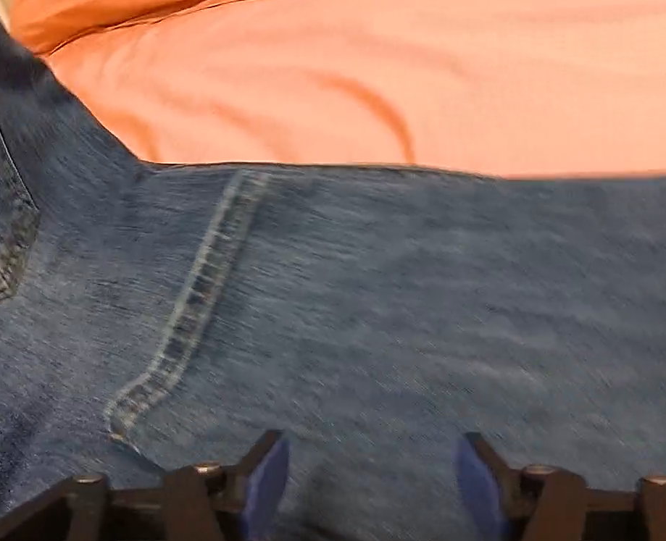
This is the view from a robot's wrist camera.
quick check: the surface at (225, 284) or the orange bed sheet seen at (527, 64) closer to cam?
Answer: the surface at (225, 284)
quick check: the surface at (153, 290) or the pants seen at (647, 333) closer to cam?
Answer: the pants seen at (647, 333)
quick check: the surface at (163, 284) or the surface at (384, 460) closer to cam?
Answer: the surface at (384, 460)
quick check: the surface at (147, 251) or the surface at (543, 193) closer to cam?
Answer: the surface at (543, 193)
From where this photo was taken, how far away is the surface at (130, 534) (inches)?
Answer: 3 inches
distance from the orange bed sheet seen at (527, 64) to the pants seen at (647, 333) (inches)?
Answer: 9 inches
